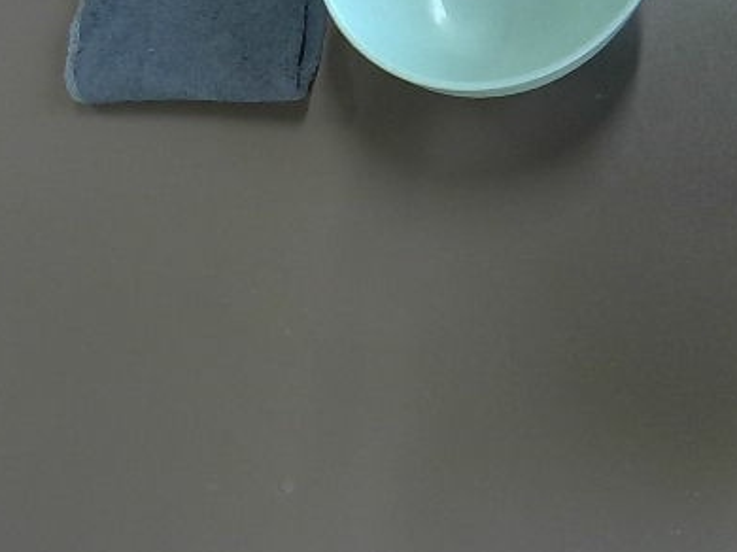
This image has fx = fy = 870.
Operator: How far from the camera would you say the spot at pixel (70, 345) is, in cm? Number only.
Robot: 41.5
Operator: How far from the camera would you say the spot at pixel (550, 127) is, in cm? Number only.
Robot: 36.4
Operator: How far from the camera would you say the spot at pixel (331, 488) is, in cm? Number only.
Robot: 37.1
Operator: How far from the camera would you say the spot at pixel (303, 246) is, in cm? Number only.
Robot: 38.8
